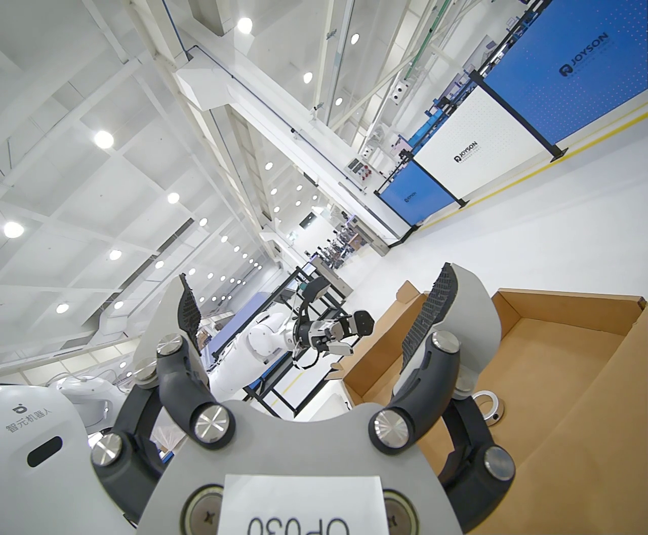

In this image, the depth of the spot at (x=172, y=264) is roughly 541 centimeters.
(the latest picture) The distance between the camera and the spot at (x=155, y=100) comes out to 285 centimeters.
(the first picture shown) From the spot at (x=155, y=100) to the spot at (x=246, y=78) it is 121 centimeters.
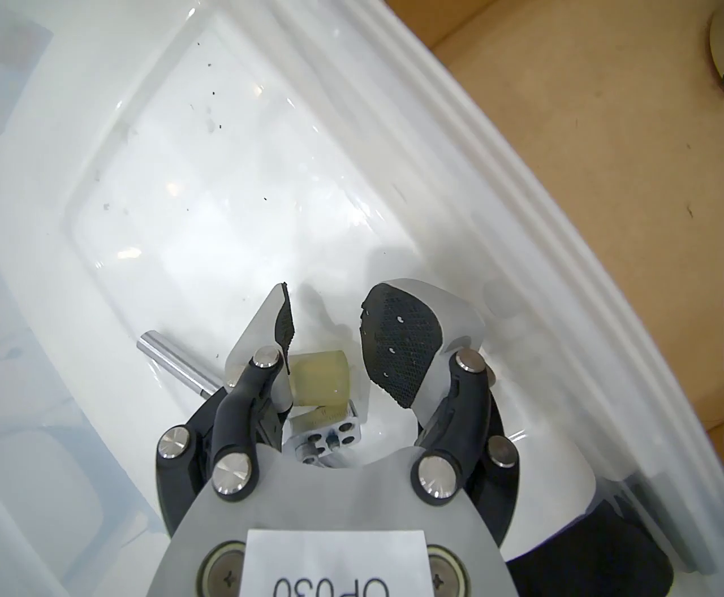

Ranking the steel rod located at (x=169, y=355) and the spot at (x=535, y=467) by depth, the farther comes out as the steel rod located at (x=169, y=355).
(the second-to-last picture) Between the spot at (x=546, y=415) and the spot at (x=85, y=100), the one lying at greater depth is the spot at (x=85, y=100).
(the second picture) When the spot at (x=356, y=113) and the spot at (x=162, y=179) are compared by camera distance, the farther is the spot at (x=162, y=179).
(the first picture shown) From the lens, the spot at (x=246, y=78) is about 276 centimeters away.
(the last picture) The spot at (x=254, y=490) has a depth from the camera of 6 centimeters.
